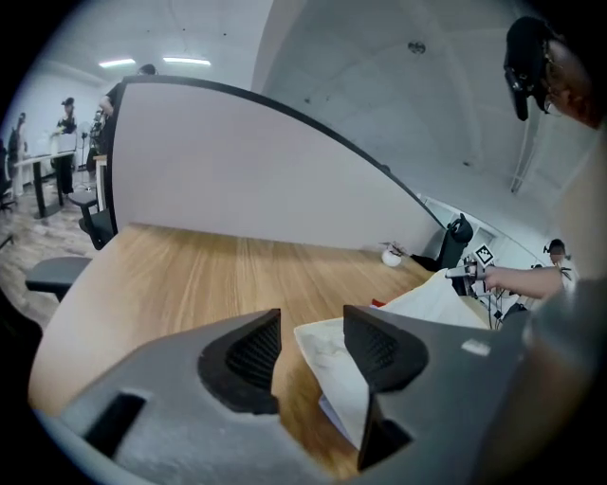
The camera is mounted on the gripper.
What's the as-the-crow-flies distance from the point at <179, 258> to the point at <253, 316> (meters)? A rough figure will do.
0.17 meters
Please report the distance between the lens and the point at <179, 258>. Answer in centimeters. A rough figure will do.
16 centimeters
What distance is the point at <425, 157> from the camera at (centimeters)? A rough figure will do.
342 centimeters
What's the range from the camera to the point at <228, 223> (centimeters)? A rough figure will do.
25 centimeters
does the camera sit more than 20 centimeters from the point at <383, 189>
Yep
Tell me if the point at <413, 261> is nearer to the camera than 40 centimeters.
Nope
